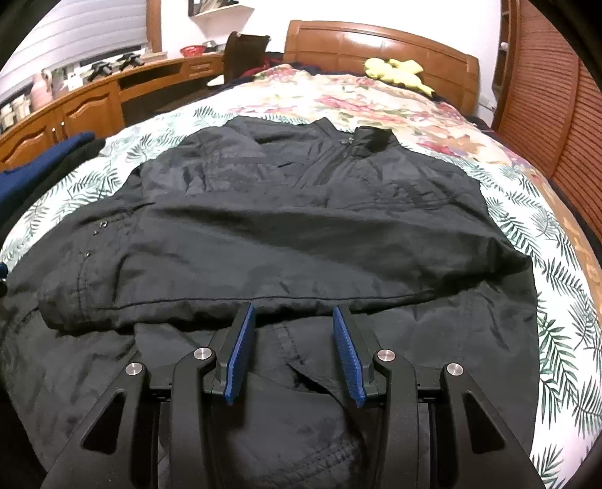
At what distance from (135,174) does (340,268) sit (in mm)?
324

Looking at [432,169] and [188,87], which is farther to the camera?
[188,87]

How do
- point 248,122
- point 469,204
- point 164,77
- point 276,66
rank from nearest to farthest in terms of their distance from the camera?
point 469,204 < point 248,122 < point 164,77 < point 276,66

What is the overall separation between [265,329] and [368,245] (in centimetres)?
9.4

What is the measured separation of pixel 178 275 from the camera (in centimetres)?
13.4

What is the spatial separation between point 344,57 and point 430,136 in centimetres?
126.1

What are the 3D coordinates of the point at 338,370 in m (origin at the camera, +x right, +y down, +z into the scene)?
(0.021, 0.069, 0.116)

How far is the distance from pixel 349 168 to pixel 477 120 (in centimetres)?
149.9

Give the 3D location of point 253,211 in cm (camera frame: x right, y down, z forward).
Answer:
(-3.5, -2.4, 17.5)

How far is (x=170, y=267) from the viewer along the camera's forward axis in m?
0.137

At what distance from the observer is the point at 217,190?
0.229 metres

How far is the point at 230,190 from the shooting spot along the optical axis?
0.239 m

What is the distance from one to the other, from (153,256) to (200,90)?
176.8cm

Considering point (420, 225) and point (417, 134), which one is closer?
point (420, 225)

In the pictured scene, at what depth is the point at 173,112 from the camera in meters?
0.680

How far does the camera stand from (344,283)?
0.160m

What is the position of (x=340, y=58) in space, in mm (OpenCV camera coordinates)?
(299, -1342, 1305)

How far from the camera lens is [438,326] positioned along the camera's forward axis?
149 millimetres

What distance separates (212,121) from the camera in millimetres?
521

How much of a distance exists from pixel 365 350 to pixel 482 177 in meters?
0.516

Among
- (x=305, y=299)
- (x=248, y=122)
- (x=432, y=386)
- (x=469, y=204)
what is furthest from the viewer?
(x=248, y=122)

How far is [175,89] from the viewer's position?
3.861 ft

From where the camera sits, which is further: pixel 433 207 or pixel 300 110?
pixel 300 110
